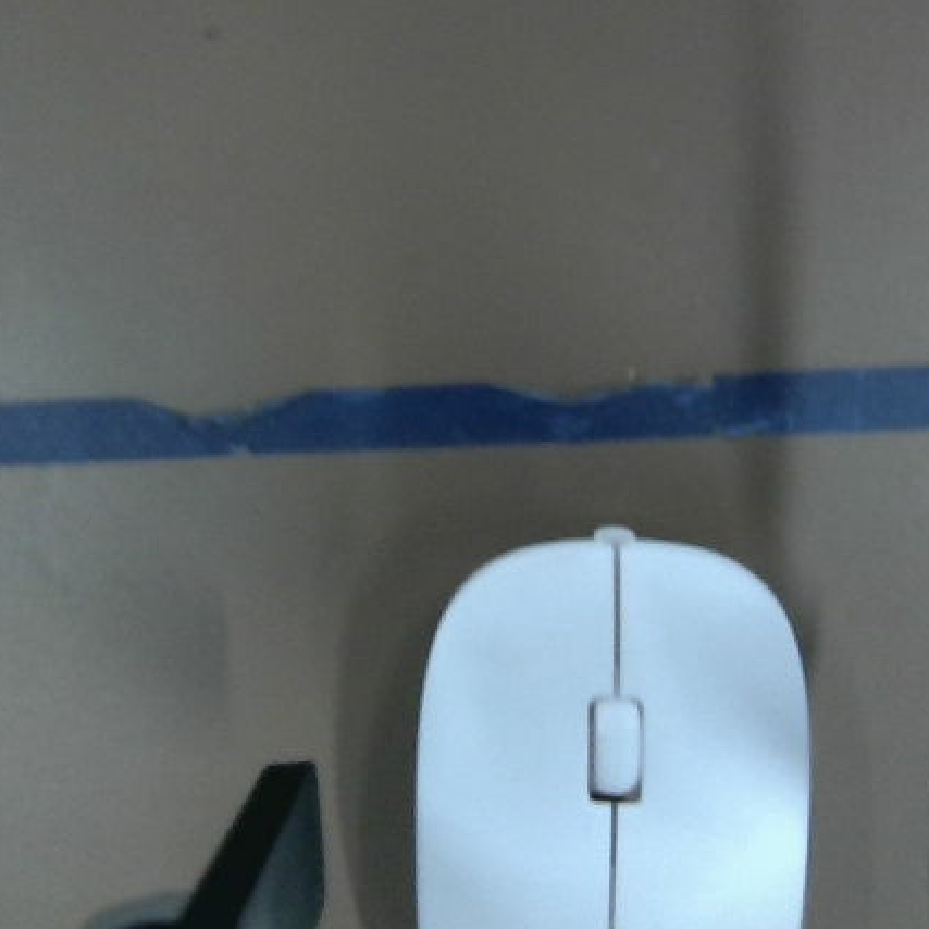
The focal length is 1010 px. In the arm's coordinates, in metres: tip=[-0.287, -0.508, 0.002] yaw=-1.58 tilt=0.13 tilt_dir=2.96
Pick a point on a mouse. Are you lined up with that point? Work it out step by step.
Mouse: at (616, 769)
Going straight down, the gripper lands at: (620, 779)
Gap right in the picture ~ -0.001 m
Gap up in the picture ~ 0.013 m
Picture right, in the arm's axes = (cos(yaw), sin(yaw)) = (cos(-1.58), sin(-1.58)) = (-0.009, -1.000)
Picture up, in the arm's axes = (-sin(yaw), cos(yaw)) = (1.000, -0.009)
Move = gap right * picture right + gap up * picture up = -0.001 * (-0.009, -1.000) + 0.013 * (1.000, -0.009) = (0.013, 0.001) m
Target = tip + move = (-0.287, -0.508) + (0.013, 0.001) = (-0.274, -0.507) m
Distance to move = sqrt(0.013**2 + 0.001**2) = 0.013 m
Lined up (within 0.02 m)? 0.013 < 0.02, so yes
